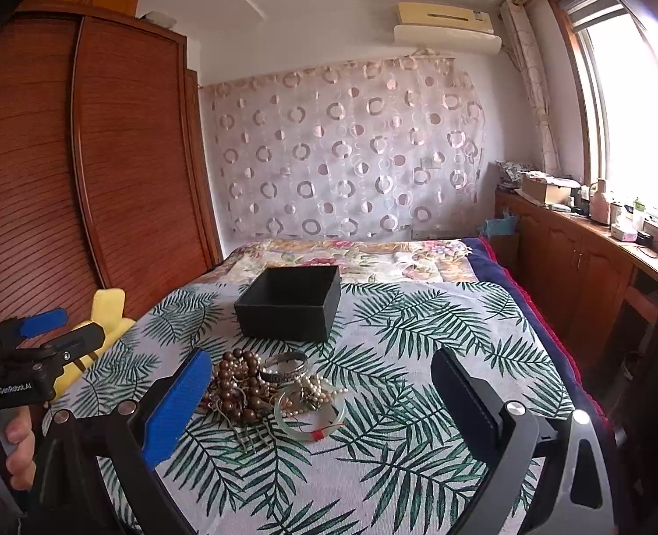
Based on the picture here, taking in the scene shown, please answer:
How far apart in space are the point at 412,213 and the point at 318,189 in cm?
80.2

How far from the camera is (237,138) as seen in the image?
2.08 m

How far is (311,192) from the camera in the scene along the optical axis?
86.64 inches

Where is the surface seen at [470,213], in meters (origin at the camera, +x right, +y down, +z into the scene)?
(1.187, -0.459, 2.018)

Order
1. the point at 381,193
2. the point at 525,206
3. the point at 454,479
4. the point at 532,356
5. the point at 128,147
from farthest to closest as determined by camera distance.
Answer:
the point at 381,193
the point at 525,206
the point at 128,147
the point at 532,356
the point at 454,479

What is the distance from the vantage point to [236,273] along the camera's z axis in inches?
48.96

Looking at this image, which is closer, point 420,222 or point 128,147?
point 128,147

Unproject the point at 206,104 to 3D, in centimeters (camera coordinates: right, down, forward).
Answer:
(-111.7, -151.4, 197.3)

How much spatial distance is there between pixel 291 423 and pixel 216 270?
1.25 m

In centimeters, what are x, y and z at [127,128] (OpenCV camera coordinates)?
(-84.8, -60.4, 79.0)

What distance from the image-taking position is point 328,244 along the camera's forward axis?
5.190 feet

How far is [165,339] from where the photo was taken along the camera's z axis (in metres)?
0.38

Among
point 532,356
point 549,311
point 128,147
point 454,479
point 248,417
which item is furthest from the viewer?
point 549,311

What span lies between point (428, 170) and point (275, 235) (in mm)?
1436

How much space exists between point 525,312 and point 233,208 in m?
2.35

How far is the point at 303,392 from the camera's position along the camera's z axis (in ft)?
0.83

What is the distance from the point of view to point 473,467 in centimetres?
15.9

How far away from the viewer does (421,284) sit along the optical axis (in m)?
0.47

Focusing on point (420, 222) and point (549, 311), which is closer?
point (549, 311)

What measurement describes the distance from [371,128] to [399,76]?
0.53 meters

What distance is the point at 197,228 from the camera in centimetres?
137.8

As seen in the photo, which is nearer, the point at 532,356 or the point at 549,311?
the point at 532,356

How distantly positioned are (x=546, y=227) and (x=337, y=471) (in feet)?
5.70
